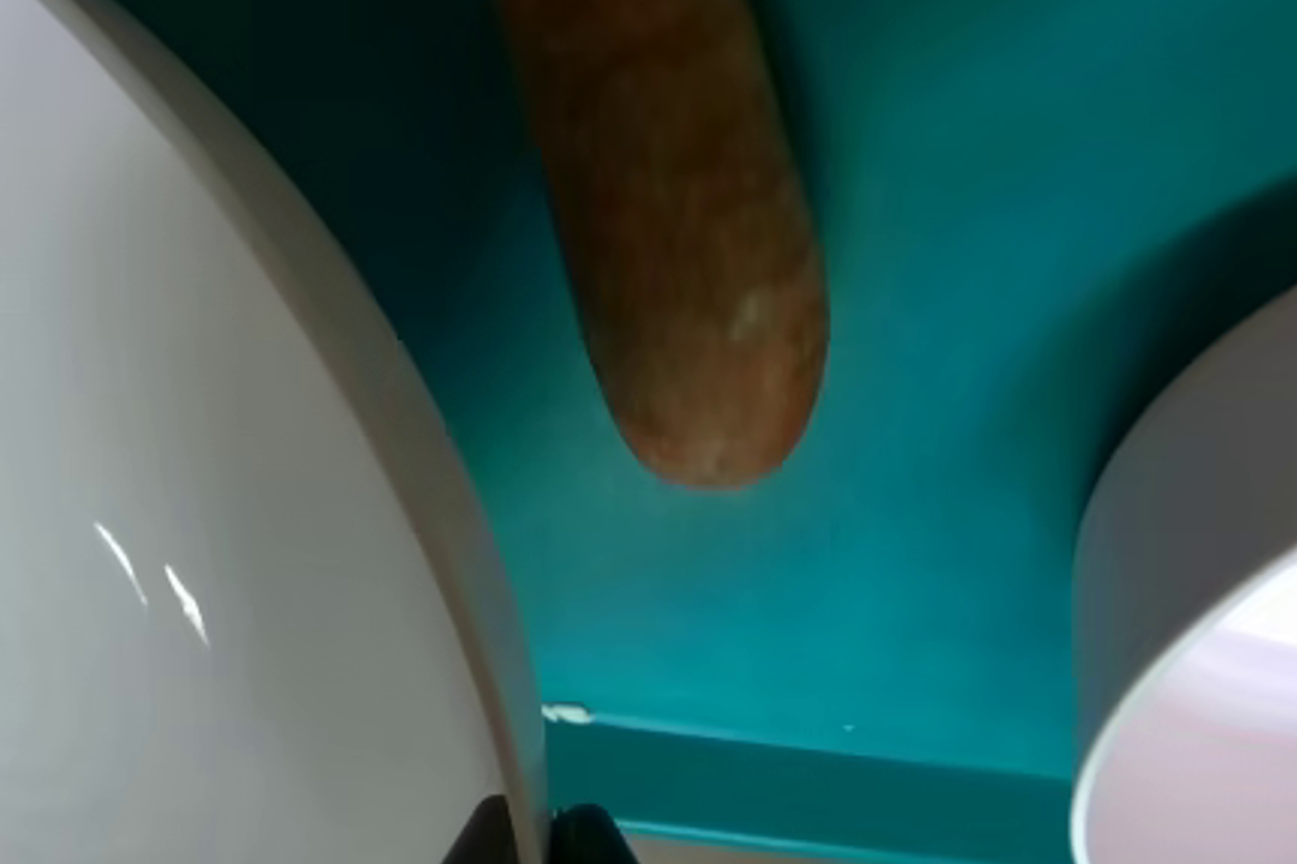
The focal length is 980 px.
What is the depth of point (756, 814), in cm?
18.7
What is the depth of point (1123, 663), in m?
0.104
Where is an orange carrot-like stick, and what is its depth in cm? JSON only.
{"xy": [669, 227], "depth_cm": 9.8}
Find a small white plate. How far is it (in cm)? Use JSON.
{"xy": [1295, 705], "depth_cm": 15.2}
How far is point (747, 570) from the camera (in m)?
0.162
